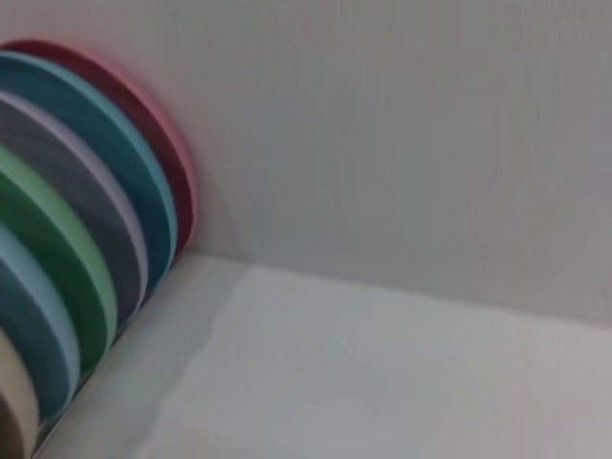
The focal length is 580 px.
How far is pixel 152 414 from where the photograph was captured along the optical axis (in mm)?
367

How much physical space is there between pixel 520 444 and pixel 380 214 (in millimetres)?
157

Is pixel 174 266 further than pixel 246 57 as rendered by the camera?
Yes

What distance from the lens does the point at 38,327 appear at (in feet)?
0.955

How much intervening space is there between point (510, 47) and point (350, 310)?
205 mm

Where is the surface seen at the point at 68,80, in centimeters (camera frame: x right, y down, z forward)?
(-14.6, -9.0, 34.9)

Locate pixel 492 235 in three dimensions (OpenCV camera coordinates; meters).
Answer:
(0.114, 0.003, 0.366)

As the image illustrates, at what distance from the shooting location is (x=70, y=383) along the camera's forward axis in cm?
31.4

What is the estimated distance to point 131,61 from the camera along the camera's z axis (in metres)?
0.376

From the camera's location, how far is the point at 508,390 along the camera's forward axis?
34.7cm

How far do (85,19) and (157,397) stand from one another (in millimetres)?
243

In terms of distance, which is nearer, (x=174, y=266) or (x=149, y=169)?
(x=149, y=169)

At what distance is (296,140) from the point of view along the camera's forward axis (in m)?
0.364

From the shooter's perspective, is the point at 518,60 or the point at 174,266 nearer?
the point at 518,60

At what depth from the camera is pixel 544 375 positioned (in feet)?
1.157

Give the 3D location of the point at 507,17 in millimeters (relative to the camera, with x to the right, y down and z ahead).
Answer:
(97, -106, 290)

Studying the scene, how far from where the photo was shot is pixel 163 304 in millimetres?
446

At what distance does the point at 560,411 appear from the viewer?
0.332 m

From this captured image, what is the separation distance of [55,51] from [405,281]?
281 mm

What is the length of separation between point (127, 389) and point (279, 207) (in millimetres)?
158

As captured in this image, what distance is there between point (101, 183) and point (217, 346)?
13.9 centimetres
